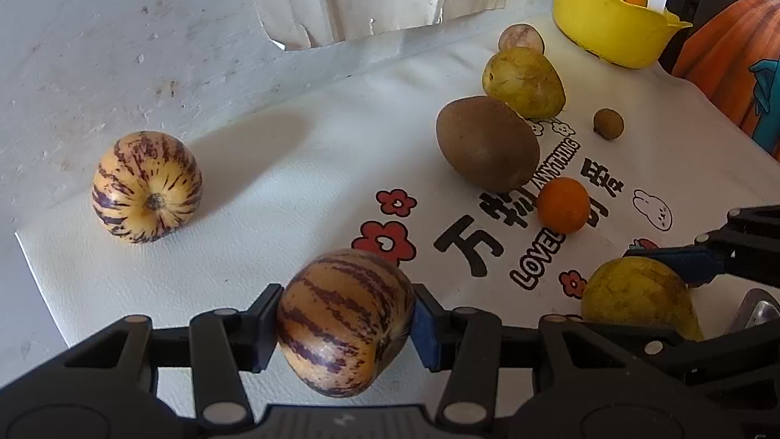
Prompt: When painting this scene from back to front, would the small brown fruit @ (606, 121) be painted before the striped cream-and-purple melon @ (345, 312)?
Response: yes

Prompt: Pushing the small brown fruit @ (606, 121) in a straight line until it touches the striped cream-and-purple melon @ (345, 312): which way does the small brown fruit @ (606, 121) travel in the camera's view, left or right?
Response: left

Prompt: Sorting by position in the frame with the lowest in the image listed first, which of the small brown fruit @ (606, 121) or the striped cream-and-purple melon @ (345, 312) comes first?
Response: the striped cream-and-purple melon

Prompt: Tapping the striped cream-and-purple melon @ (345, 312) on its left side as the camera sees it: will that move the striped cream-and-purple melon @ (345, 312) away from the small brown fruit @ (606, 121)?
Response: no

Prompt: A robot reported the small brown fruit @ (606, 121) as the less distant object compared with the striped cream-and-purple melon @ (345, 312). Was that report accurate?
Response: no

